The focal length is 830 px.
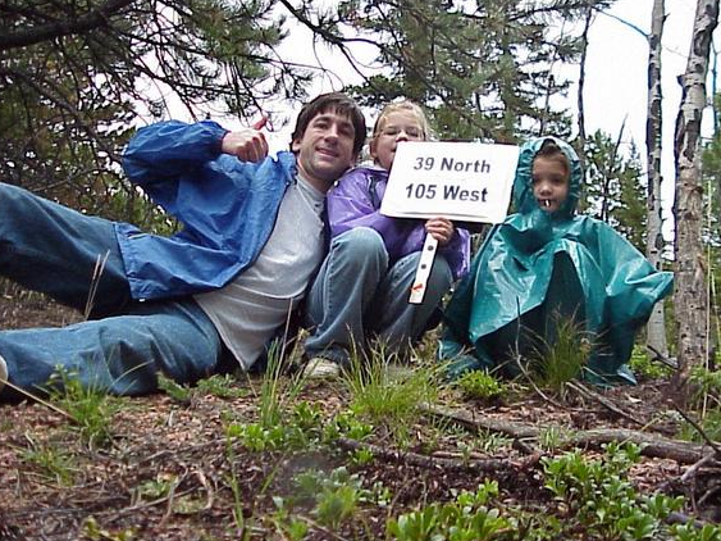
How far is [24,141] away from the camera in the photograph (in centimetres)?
493

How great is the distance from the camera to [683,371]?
323cm

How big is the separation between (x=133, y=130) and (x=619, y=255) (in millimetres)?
2982

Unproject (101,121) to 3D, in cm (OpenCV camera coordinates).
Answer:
(-158, -91, 510)

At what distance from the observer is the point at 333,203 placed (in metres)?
3.57

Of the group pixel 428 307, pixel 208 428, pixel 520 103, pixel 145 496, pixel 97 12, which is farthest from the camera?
pixel 520 103

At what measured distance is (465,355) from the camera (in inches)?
137

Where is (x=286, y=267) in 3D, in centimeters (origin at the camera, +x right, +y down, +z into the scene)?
(-31, -1, 344)

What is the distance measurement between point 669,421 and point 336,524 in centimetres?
160

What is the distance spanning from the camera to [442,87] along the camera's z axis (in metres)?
5.23

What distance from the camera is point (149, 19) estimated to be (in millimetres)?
4882

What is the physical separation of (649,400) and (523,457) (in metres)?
1.51

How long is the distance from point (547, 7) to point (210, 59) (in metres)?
2.25

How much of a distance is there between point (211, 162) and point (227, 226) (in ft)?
0.99

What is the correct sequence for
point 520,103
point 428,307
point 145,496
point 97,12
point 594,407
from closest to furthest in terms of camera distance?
point 145,496, point 594,407, point 428,307, point 97,12, point 520,103

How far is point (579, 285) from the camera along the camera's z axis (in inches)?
130

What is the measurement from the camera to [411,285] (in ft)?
10.9

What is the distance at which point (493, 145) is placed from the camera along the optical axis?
3549 millimetres

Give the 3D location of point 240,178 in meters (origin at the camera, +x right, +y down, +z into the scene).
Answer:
(-0.52, -0.39, 3.59)

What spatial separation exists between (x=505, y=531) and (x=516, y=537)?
0.08 feet

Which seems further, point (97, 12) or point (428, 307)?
point (97, 12)

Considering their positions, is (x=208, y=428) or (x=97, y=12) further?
(x=97, y=12)

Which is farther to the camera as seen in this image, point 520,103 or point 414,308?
point 520,103
